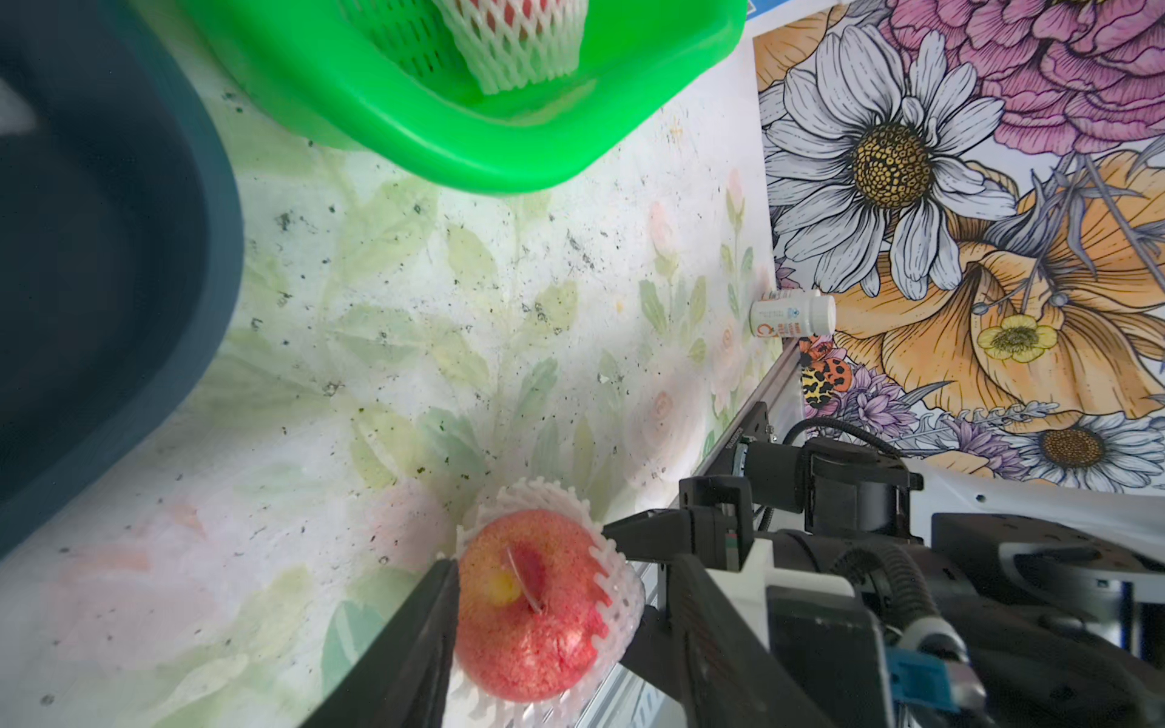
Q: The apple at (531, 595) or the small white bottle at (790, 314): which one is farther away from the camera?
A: the small white bottle
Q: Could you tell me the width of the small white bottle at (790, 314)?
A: ~5 cm
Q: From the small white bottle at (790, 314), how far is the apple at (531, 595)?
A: ~43 cm
